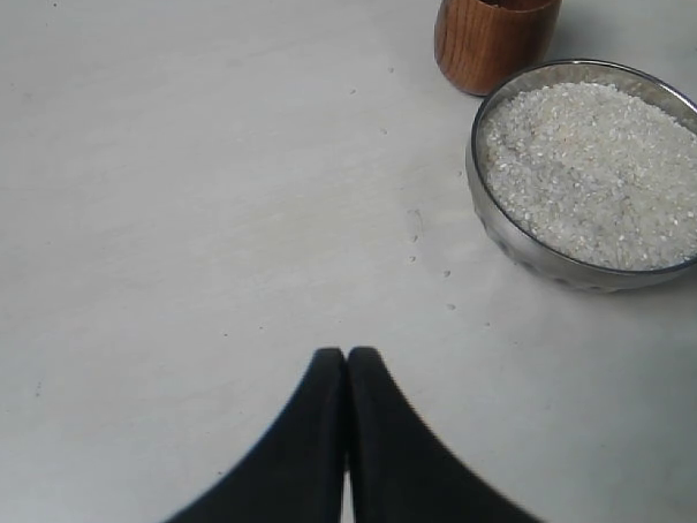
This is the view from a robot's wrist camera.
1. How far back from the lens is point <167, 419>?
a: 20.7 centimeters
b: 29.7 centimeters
b: 29.7 centimeters
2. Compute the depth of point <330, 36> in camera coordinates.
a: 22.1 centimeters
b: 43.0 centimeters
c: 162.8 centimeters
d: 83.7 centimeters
b: 43.0 centimeters
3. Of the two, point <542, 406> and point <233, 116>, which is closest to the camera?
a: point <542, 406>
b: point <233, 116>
a: point <542, 406>
